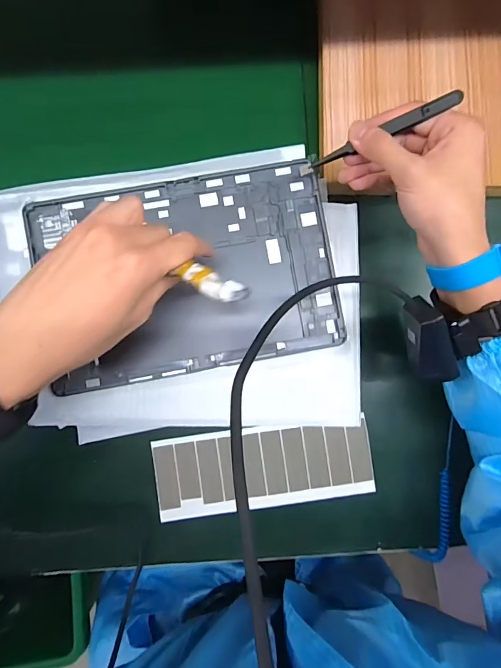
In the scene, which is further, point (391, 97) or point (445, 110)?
point (391, 97)

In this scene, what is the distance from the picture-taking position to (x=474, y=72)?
40.6cm

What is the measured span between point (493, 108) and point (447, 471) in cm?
36.8

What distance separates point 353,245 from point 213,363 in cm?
16.4

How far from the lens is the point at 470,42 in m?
0.41

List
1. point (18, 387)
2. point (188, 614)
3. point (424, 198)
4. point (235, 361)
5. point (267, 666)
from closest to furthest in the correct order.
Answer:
point (267, 666) → point (18, 387) → point (424, 198) → point (235, 361) → point (188, 614)

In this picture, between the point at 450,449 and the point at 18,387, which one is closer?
the point at 18,387

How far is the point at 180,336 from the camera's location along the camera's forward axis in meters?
0.36

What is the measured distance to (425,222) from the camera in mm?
284

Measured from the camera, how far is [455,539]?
391mm

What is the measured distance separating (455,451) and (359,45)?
0.42m

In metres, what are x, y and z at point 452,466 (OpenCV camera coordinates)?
(0.200, 0.131, 0.397)

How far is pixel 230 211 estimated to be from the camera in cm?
35.6

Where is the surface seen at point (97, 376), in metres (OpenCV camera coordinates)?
(-0.133, 0.037, 0.347)

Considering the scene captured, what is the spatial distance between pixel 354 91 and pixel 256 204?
0.560 feet

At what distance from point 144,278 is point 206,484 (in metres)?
0.25

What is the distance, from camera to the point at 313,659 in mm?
275

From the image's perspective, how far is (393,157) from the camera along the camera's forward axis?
0.917ft

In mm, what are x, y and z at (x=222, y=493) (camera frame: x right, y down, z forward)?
(-28, 162, 405)

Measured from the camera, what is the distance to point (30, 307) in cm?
22.6

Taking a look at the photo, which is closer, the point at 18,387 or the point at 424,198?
the point at 18,387

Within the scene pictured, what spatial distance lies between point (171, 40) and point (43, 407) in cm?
62.4

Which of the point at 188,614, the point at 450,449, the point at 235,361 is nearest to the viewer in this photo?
the point at 235,361
